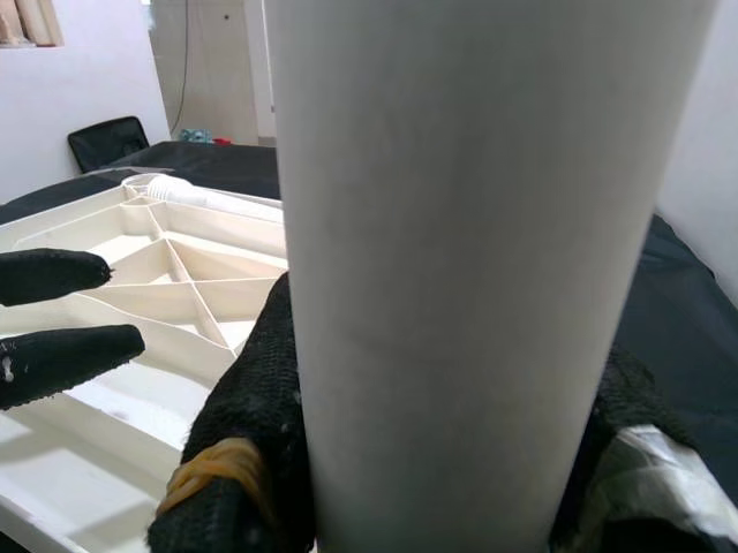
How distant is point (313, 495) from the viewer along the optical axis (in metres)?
0.063

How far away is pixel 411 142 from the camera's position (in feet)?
0.168

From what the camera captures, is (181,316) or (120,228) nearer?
(181,316)

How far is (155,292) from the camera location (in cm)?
34.4

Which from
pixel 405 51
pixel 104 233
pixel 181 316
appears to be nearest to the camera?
pixel 405 51

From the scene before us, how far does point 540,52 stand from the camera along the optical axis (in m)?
0.047

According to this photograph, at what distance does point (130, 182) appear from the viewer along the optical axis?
523 mm

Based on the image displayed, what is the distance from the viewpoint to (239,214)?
44.0 centimetres

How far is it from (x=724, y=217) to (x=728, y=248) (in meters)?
0.035

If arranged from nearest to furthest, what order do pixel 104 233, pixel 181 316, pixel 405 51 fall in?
pixel 405 51 → pixel 181 316 → pixel 104 233

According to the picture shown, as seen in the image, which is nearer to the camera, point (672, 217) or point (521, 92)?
point (521, 92)

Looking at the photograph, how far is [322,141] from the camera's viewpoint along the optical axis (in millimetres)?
55

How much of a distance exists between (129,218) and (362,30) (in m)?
0.507

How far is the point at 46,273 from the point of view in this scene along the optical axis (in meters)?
0.211

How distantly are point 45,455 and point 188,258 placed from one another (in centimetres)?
20.7

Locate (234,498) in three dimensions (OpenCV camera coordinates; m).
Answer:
(-0.018, 0.030, 0.060)

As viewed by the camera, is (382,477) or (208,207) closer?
(382,477)

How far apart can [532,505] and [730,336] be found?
373 mm

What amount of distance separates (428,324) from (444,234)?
12 mm

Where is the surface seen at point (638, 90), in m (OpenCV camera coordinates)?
(0.029, -0.019, 0.050)

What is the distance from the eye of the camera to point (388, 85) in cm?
5.0

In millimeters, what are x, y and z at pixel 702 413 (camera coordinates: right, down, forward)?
(202, 88, 277)

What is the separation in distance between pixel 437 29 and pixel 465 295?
2.9cm
